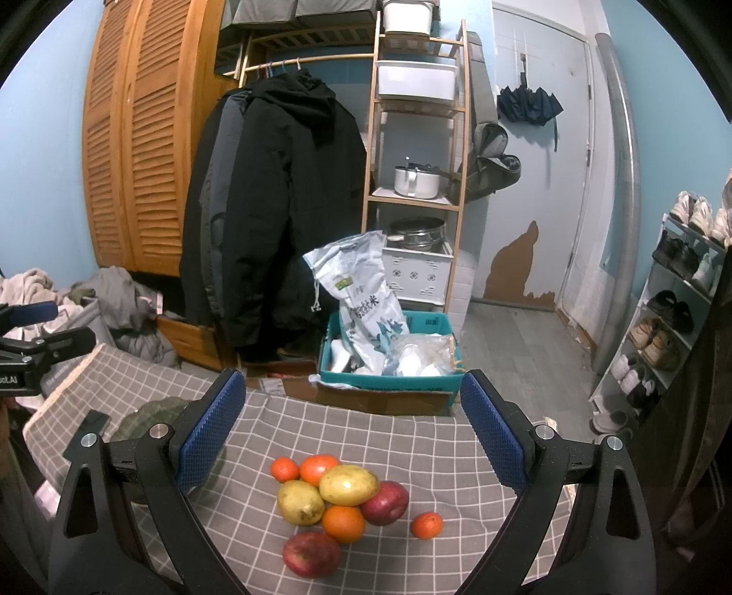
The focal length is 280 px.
What's the range from the camera to the lone small orange at (427,524)? A rough figure will do.
Answer: 29 centimeters.
At what distance from the camera does pixel (524,236) appear? A rough figure will do.
Answer: 146 centimeters.
From the camera, how far is pixel (570,383)? A rough figure will do.
Answer: 102 centimeters.
distance from camera to pixel (311,471)? A rough figure will do.
Answer: 35 centimeters.
Next: pixel (417,209) or pixel (232,505), which is closer to the camera?
Answer: Pixel (232,505).
pixel (322,481) vs pixel (517,226), which is further away
Answer: Pixel (517,226).
How far is the lone small orange at (427,524) located from pixel (570,383)? A rough figure will do.
Answer: 120 centimeters.
